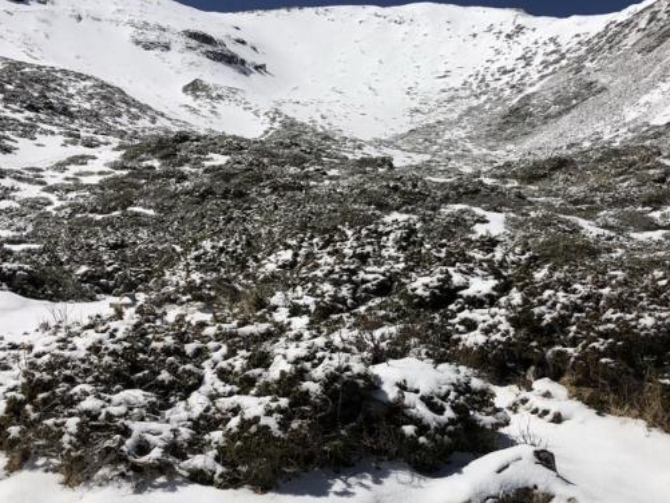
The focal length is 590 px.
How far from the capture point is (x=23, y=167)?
2965 cm

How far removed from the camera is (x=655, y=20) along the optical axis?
6083 cm

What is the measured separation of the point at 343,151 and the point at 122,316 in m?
32.3

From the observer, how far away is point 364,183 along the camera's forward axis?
22069 mm

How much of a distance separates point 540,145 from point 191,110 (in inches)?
1347

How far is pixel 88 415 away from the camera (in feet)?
19.8

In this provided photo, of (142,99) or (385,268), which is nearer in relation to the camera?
(385,268)

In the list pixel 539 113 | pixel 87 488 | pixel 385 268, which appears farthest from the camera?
pixel 539 113

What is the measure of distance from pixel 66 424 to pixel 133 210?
57.1 ft

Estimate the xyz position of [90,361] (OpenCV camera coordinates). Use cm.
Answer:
(-278, 125, 682)

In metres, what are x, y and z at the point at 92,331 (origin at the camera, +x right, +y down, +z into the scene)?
(-2.98, 0.98, 7.38)

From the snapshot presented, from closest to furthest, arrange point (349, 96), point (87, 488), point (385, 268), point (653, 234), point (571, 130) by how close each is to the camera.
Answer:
point (87, 488) → point (385, 268) → point (653, 234) → point (571, 130) → point (349, 96)

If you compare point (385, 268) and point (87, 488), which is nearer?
point (87, 488)

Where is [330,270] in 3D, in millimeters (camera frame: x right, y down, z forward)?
(-77, 414, 12706)

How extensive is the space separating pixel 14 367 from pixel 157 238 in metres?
11.7

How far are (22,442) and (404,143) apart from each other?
48253 mm

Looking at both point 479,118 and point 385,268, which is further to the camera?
point 479,118

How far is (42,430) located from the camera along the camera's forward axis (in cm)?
603

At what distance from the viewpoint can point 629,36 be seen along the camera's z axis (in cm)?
6276

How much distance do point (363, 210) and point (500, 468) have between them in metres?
11.8

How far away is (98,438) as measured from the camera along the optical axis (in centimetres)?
591

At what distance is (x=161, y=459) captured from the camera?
5.73 meters

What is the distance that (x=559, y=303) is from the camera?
901 cm
